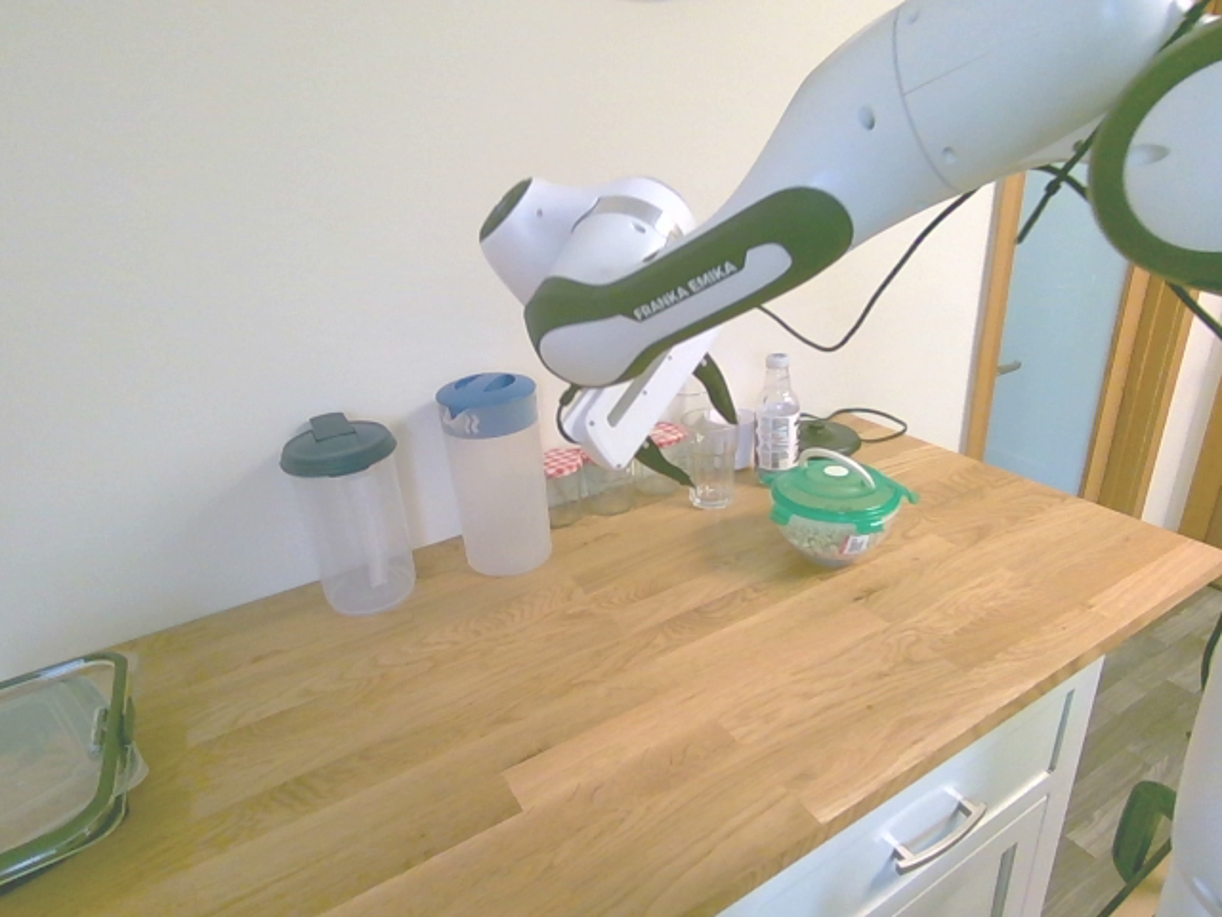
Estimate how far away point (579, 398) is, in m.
0.721
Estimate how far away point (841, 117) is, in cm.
41.6
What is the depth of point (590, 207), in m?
0.594
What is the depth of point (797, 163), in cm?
43.0
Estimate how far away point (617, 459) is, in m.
0.746
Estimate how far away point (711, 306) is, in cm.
49.4
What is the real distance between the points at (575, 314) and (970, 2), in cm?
28.6
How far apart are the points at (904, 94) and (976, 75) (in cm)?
3.9
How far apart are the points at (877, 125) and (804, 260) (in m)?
0.080
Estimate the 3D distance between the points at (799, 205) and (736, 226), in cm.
3.8
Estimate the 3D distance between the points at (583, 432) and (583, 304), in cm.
20.7
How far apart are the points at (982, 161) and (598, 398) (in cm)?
39.3
